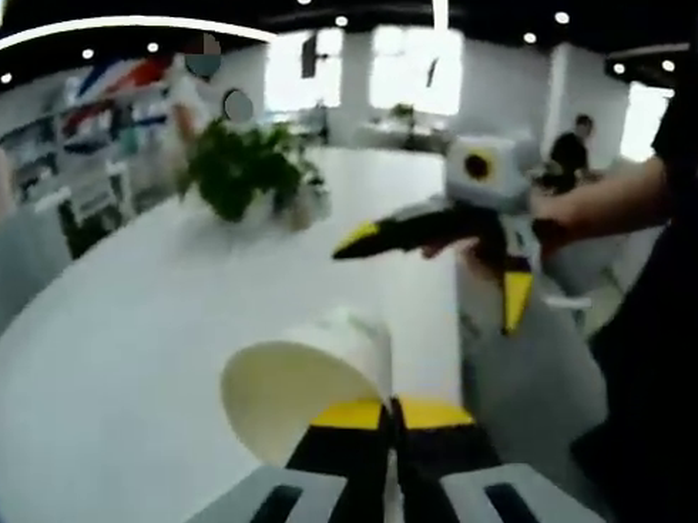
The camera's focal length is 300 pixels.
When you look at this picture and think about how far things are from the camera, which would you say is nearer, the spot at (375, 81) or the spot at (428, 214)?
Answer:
the spot at (428, 214)
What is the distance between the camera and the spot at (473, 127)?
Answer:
4.51 metres
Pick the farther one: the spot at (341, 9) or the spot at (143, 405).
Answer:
the spot at (341, 9)
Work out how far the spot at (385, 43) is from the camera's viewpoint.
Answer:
4.25 metres
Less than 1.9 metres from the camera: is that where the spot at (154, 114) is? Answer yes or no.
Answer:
no
